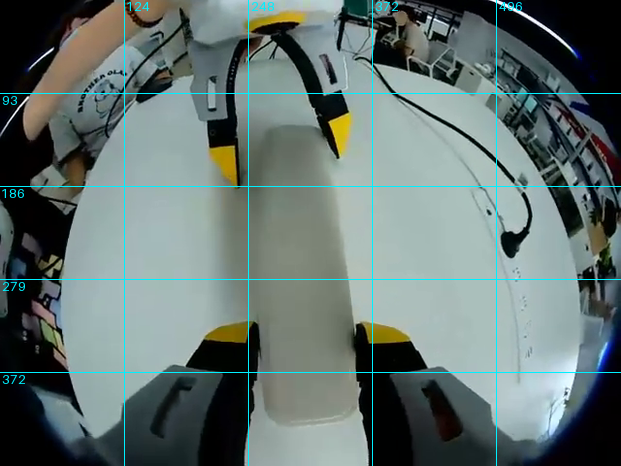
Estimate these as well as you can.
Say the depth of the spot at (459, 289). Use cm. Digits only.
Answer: 14.8
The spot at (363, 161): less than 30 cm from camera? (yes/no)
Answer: yes
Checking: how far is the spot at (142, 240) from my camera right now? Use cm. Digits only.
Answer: 14.7
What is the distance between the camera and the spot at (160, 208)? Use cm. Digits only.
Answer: 16.3
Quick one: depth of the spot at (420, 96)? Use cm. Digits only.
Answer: 32.0
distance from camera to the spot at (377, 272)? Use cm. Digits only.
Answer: 15.2
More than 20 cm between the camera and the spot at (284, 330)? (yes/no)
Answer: no
